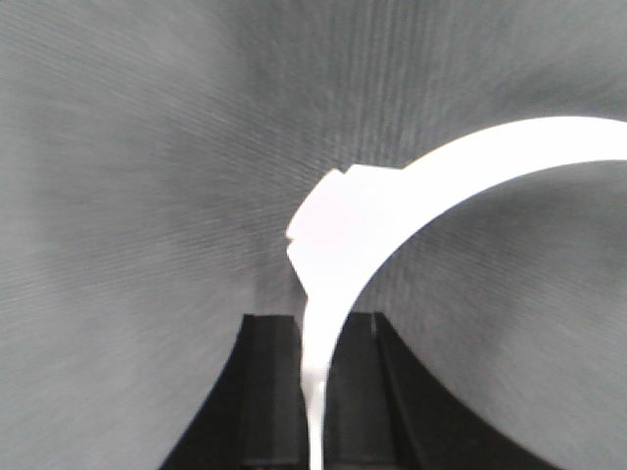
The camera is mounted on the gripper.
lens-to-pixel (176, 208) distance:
15.2 cm
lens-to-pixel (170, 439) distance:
17.5 cm
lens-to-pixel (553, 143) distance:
12.7 cm
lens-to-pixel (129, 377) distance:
16.9 cm
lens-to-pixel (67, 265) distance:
16.0 cm
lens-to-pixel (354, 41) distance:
13.5 cm
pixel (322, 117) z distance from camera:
14.1 cm
